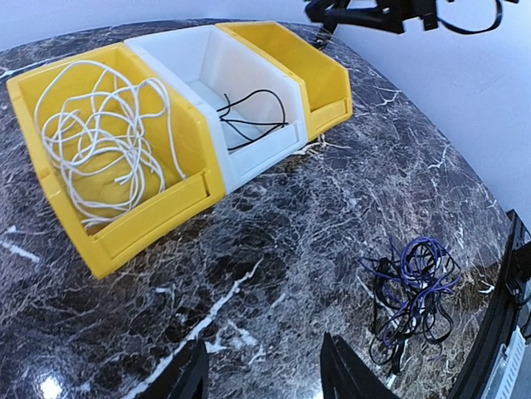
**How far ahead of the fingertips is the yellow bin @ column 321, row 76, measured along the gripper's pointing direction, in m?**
That'd be 0.339 m.

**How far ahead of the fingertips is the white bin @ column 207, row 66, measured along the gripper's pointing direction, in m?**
That'd be 0.303 m.

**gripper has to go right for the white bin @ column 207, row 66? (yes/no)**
no

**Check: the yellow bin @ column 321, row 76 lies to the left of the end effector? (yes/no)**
no

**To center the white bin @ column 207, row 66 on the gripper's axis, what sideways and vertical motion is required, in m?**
To center the white bin @ column 207, row 66 on the tool axis, the gripper moves 0.068 m to the left and 0.109 m up.

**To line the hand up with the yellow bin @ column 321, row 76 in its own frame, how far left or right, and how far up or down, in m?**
You'd move 0.083 m to the right and 0.096 m up.

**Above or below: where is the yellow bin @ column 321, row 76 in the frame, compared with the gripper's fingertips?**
The yellow bin @ column 321, row 76 appears above the gripper's fingertips in the frame.

